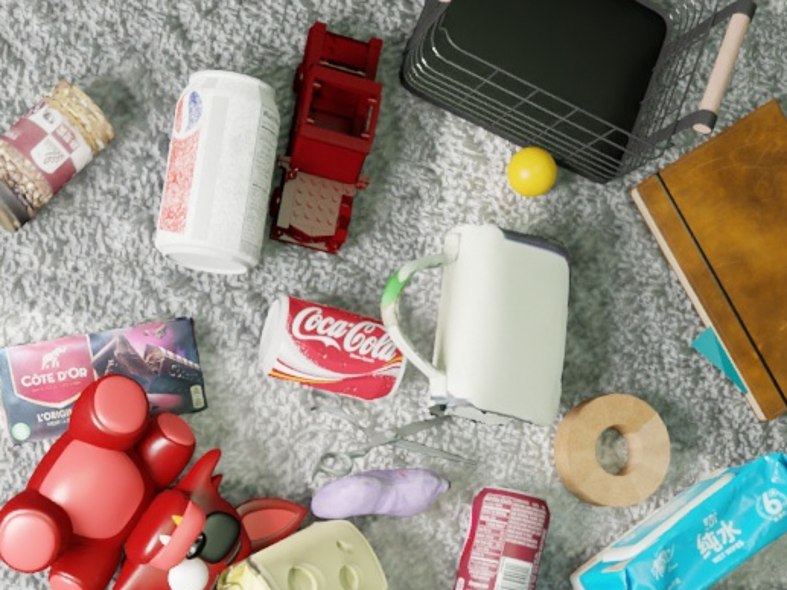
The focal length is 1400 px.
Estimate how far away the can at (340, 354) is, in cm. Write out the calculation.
Edge pixels: (261, 332), (403, 369)
Physical span ≈ 11.3 cm
Span in the image = √((403 − 261)² + (369 − 332)²) = 147 px
Distance from the camera = focal length × physical span ÷ span in the image = 1400 × 11.3 ÷ 147 = 107.6 cm
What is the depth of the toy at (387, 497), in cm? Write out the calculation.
Edge pixels: (312, 494), (445, 490)
Physical span ≈ 10.3 cm
Span in the image = √((445 − 312)² + (494 − 490)²) = 133 px
Distance from the camera = focal length × physical span ÷ span in the image = 1400 × 10.3 ÷ 133 = 108.4 cm
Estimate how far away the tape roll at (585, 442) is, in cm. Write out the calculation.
Edge pixels: (553, 449), (671, 450)
Physical span ≈ 9.7 cm
Span in the image = √((671 − 553)² + (450 − 449)²) = 118 px
Distance from the camera = focal length × physical span ÷ span in the image = 1400 × 9.7 ÷ 118 = 115.1 cm
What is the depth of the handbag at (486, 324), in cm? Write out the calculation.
Edge pixels: (477, 224), (477, 420)
Physical span ≈ 15.2 cm
Span in the image = 420 − 224 = 196 px
Distance from the camera = focal length × physical span ÷ span in the image = 1400 × 15.2 ÷ 196 = 108.6 cm
